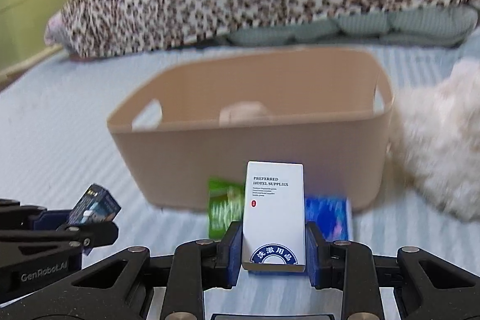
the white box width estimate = 3 cm
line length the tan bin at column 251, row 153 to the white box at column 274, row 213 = 13 cm
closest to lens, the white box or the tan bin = The white box
